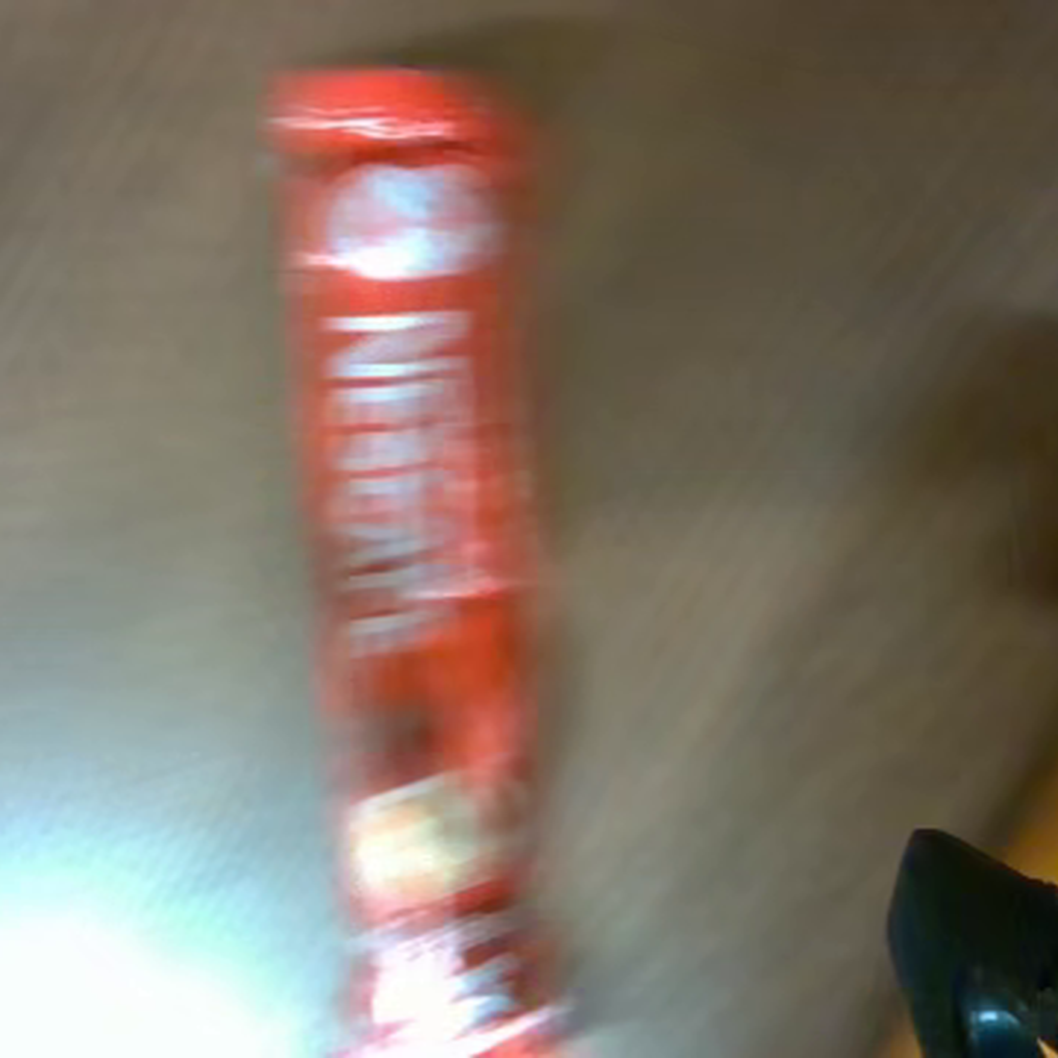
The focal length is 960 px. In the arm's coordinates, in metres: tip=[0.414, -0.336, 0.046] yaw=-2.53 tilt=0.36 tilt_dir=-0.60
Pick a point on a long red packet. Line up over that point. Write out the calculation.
Long red packet: at (398, 559)
Spot straight below the gripper: (477, 734)
Offset right in the picture ≈ -0.012 m
Offset up in the picture ≈ 0.027 m
Picture right, in the arm's axes = (cos(yaw), sin(yaw)) = (cos(-2.53), sin(-2.53)) = (-0.819, -0.574)
Picture up, in the arm's axes = (-sin(yaw), cos(yaw)) = (0.574, -0.819)
Move = offset right * picture right + offset up * picture up = -0.012 * (-0.819, -0.574) + 0.027 * (0.574, -0.819) = (0.025, -0.015) m
New position = tip + move = (0.414, -0.336) + (0.025, -0.015) = (0.439, -0.351) m
Length of the move = sqrt(0.025^2 + (-0.015)^2) = 0.029 m
Lined up already (within 0.02 m)? 0.029 >= 0.02, so no
